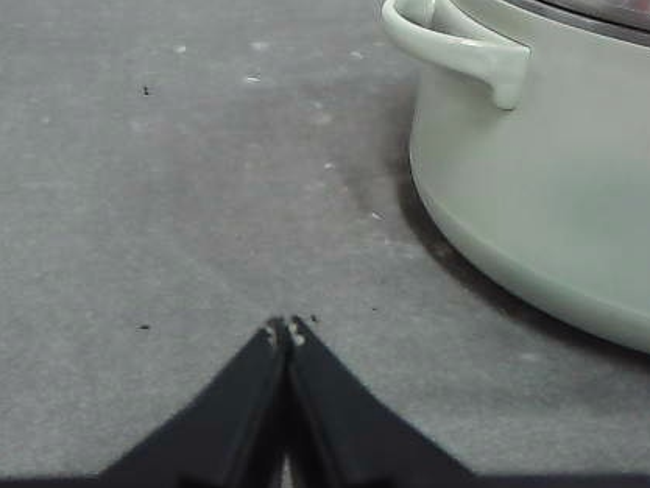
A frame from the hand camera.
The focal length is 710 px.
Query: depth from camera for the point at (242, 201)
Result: About 38.1cm from the camera.
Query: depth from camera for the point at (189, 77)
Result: About 51.1cm from the camera.
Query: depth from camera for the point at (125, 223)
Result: About 35.7cm from the camera.
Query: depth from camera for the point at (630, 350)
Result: About 30.8cm from the camera.
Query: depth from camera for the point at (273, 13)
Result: About 63.6cm from the camera.
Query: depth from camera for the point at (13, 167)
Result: About 39.4cm from the camera.
